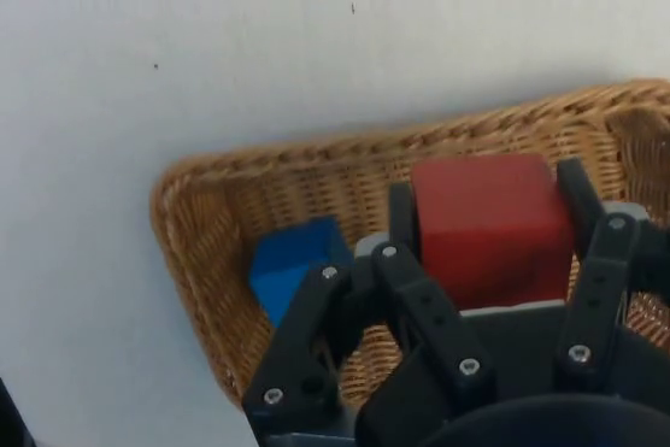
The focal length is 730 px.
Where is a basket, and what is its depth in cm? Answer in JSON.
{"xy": [192, 254], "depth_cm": 41.6}
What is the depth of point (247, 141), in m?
0.435
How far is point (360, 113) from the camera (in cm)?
42.5
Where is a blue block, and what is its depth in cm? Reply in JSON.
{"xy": [293, 271], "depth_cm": 41.2}
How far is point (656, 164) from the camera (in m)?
0.406
